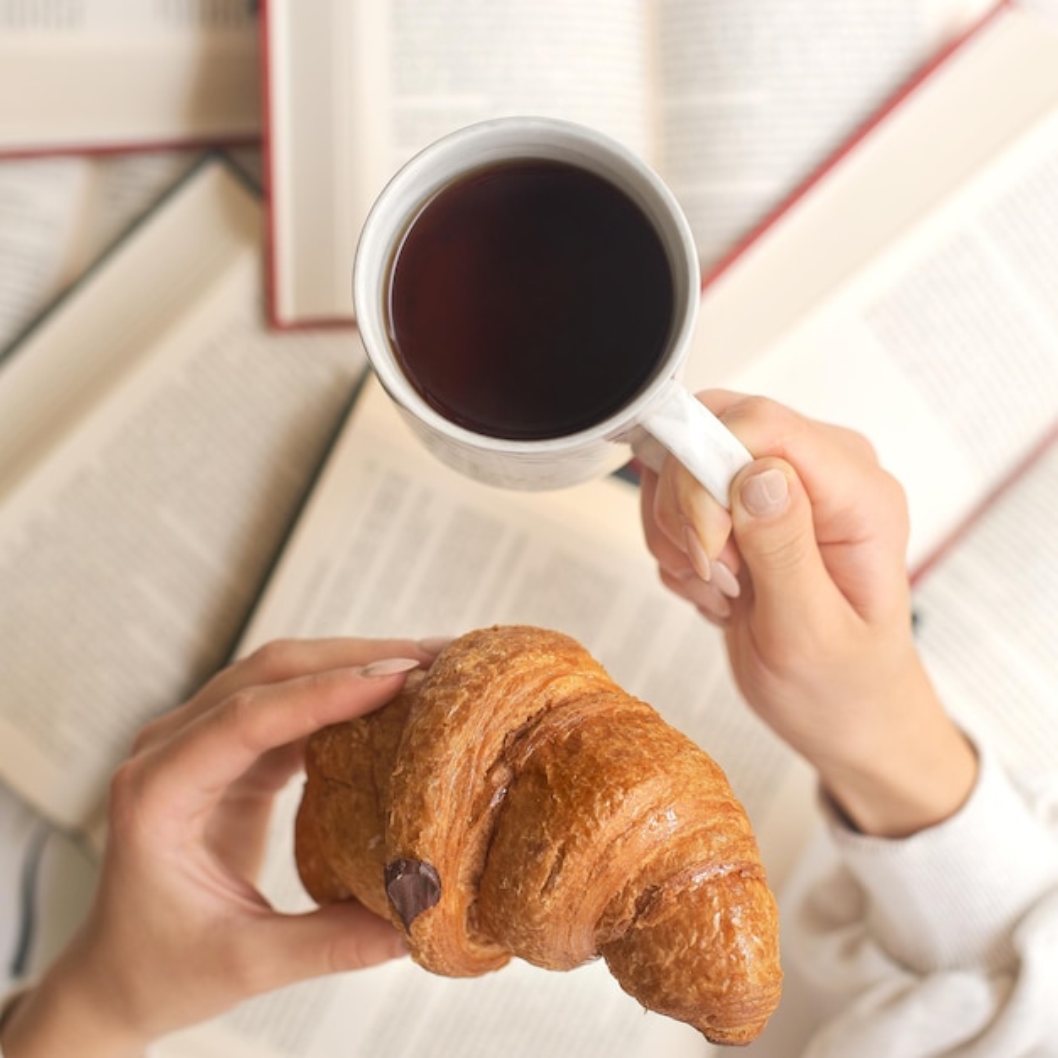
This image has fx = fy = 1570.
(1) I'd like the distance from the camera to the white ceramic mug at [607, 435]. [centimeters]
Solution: 37.8 centimeters
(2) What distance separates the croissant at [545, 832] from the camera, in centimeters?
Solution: 36.9 centimeters
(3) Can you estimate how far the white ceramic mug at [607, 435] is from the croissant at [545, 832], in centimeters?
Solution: 9.6 centimeters
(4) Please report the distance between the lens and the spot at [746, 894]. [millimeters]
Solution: 371 millimeters
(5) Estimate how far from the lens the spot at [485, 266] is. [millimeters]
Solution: 421 millimeters
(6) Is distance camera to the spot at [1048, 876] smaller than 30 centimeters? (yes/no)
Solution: no
